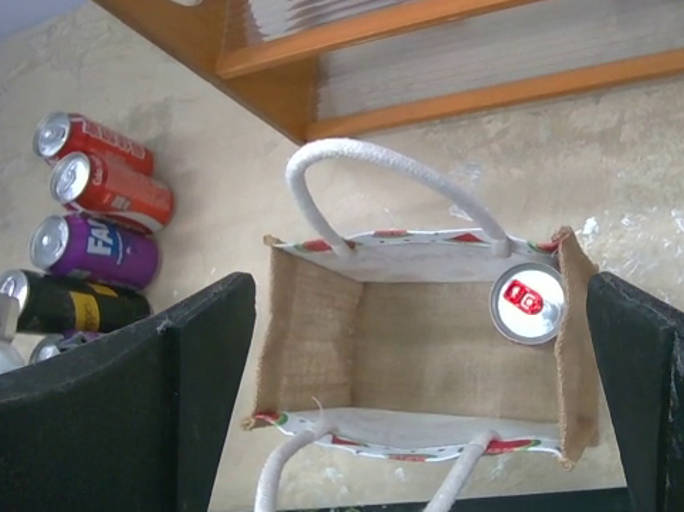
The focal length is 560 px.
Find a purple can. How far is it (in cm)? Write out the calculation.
Location: (73, 246)
Edge pixels: (90, 278), (100, 221)
Span in the image = √((100 - 90)² + (278 - 221)²) = 58 px
Physical span ≈ 5.9 cm
Distance = focal length · physical span / span in the image = 560 · 5.9 / 58 = 57.0 cm
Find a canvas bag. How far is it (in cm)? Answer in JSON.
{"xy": [382, 335], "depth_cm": 51.2}
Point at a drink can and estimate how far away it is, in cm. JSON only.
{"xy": [61, 134], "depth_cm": 57.3}
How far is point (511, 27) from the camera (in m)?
0.555
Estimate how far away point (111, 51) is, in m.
0.767
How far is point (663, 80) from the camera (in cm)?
48.7
